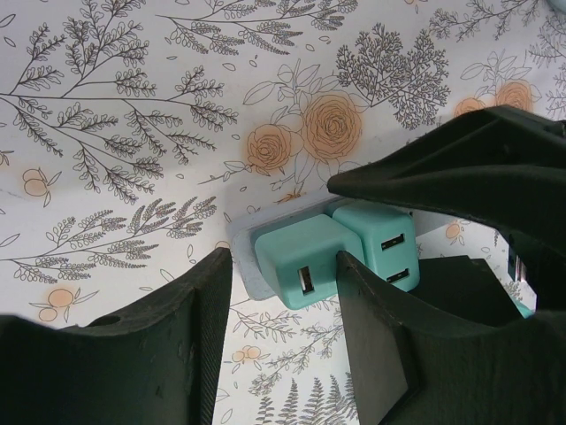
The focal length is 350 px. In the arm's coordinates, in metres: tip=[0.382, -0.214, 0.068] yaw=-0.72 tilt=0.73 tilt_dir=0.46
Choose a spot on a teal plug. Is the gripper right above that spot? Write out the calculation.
Teal plug: pixel (295, 254)
Spot straight below the gripper: (282, 256)
Offset right in the image ≈ 0.003 m
Offset up in the image ≈ 0.003 m
Image right, in the arm's axes = (cos(yaw), sin(yaw)) = (cos(-0.72), sin(-0.72)) = (0.752, -0.659)
Image up, in the arm's axes = (-sin(yaw), cos(yaw)) = (0.659, 0.752)
Move = offset right × image right + offset up × image up = 0.003 × (0.752, -0.659) + 0.003 × (0.659, 0.752) = (0.004, 0.000) m
New position = tip + move = (0.382, -0.214) + (0.004, 0.000) = (0.386, -0.214) m
Length of the move = √(0.004² + 0.000²) = 0.004 m
Lined up (within 0.02 m)? 0.004 < 0.02, so yes
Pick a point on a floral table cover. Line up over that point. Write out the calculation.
Floral table cover: pixel (162, 119)
Spot straight below the gripper: (282, 256)
Offset right in the image ≈ -0.046 m
Offset up in the image ≈ 0.060 m
Image right, in the arm's axes = (cos(yaw), sin(yaw)) = (cos(-0.72), sin(-0.72)) = (0.752, -0.659)
Image up, in the arm's axes = (-sin(yaw), cos(yaw)) = (0.659, 0.752)
Move = offset right × image right + offset up × image up = -0.046 × (0.752, -0.659) + 0.060 × (0.659, 0.752) = (0.005, 0.075) m
New position = tip + move = (0.382, -0.214) + (0.005, 0.075) = (0.387, -0.139) m
Length of the move = √(0.005² + 0.075²) = 0.075 m
Already lined up (within 0.02 m)? 0.075 ≥ 0.02, so no
